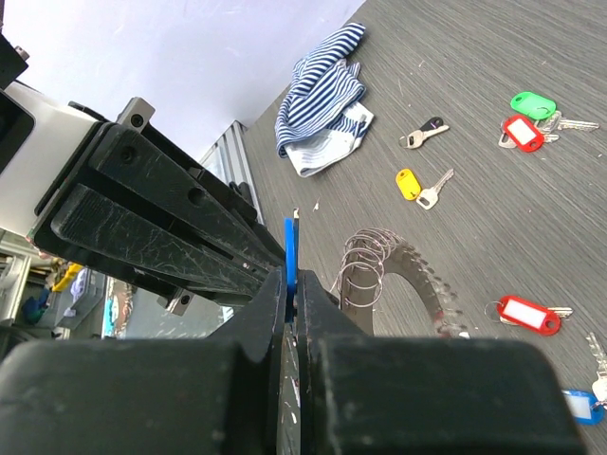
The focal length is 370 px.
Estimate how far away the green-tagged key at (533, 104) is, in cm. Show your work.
Physical size ~ 2.5 cm
Edge pixels: (528, 117), (537, 95)
Apparent size = sqrt((537 - 528)**2 + (117 - 95)**2) = 24 px
Depth = focal length * physical size / apparent size = 370 * 2.5 / 24 = 38.5 cm
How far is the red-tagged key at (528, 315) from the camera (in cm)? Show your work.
Physical size ~ 2.1 cm
Edge pixels: (524, 326), (533, 303)
Apparent size = sqrt((533 - 524)**2 + (326 - 303)**2) = 25 px
Depth = focal length * physical size / apparent size = 370 * 2.1 / 25 = 31.1 cm
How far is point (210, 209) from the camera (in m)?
0.17
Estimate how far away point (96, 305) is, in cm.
332.2
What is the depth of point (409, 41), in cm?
54.5
